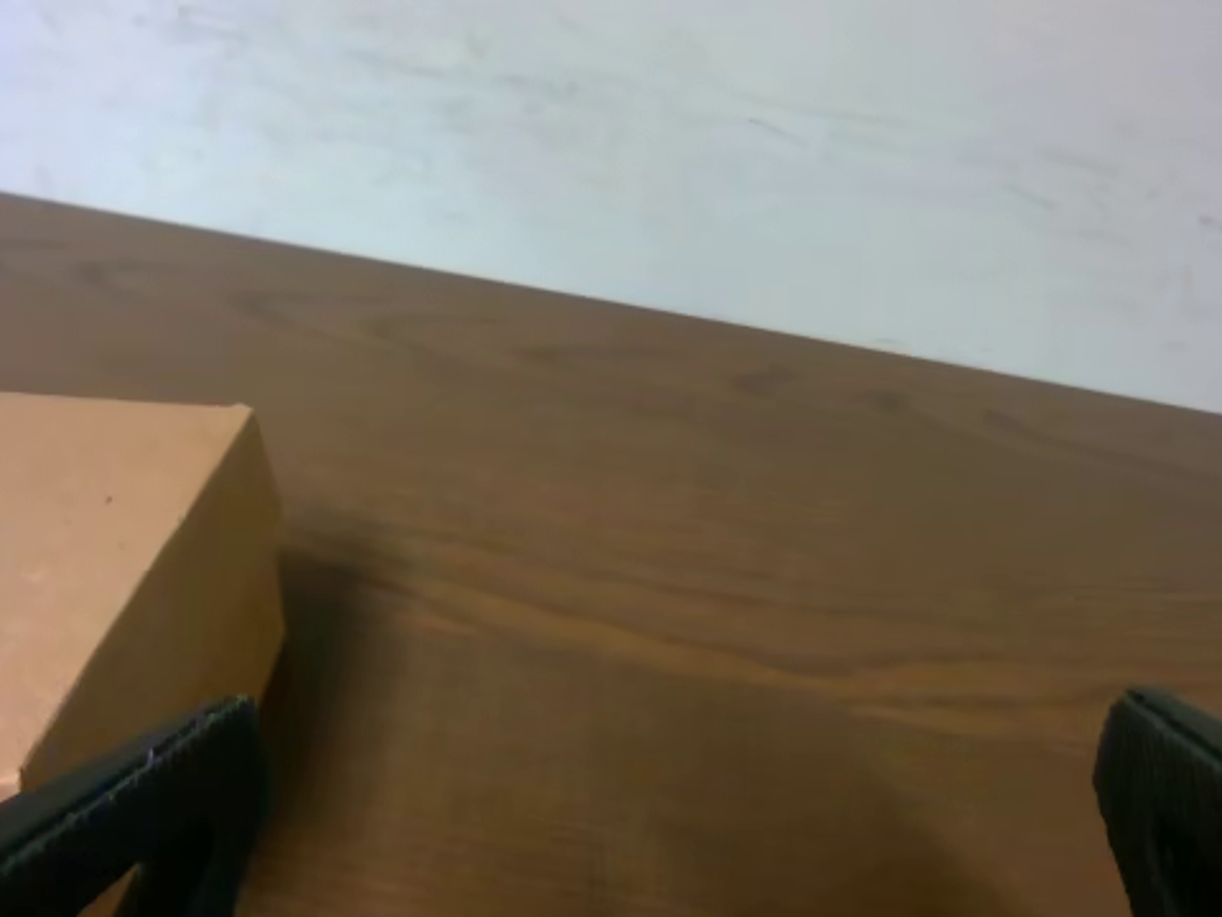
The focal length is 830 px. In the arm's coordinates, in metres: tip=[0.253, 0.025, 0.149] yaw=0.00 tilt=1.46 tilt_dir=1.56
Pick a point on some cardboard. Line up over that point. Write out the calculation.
Cardboard: at (70, 610)
Where the gripper would land: below the image
Offset right in the image ≈ -0.120 m
Offset up in the image ≈ 0.068 m
Image right, in the arm's axes = (cos(yaw), sin(yaw)) = (cos(0.00), sin(0.00)) = (1.000, 0.000)
Image up, in the arm's axes = (-sin(yaw), cos(yaw)) = (0.000, 1.000)
Move = offset right × image right + offset up × image up = -0.120 × (1.000, 0.000) + 0.068 × (0.000, 1.000) = (-0.120, 0.068) m
Goal = tip + move = (0.253, 0.025) + (-0.120, 0.068) = (0.133, 0.093) m
Distance to move = √((-0.120)² + 0.068²) = 0.138 m
Already lined up (within 0.02 m)? 0.138 ≥ 0.02, so no
